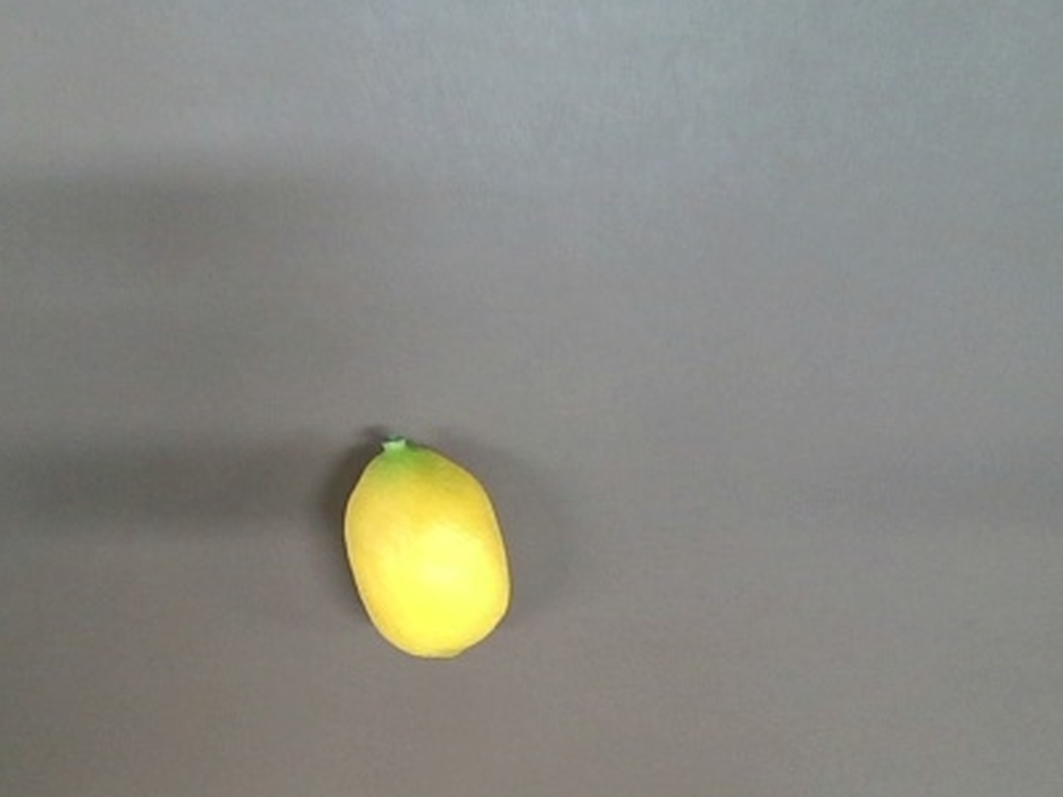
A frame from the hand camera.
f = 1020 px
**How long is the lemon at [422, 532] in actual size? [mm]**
85 mm

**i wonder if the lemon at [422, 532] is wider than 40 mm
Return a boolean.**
true

